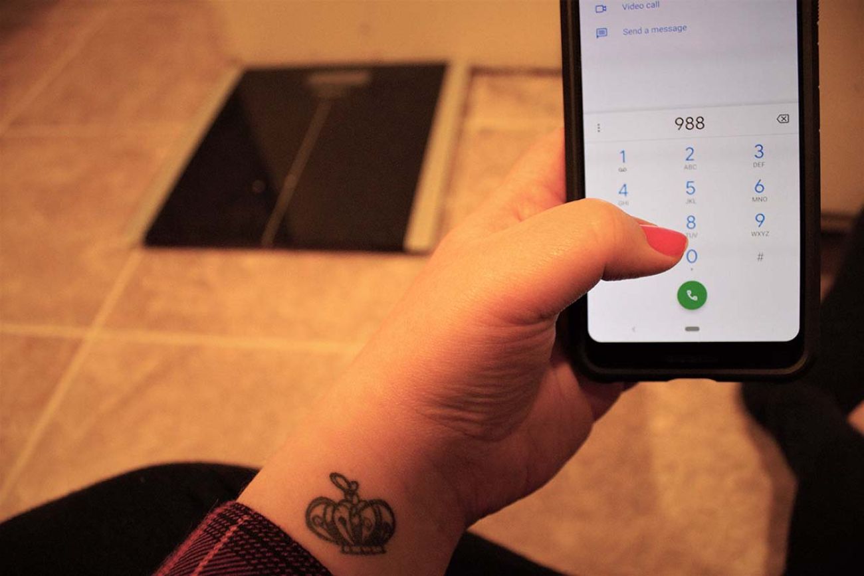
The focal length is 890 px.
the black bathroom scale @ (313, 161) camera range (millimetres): 866
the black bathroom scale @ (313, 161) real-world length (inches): 11.8
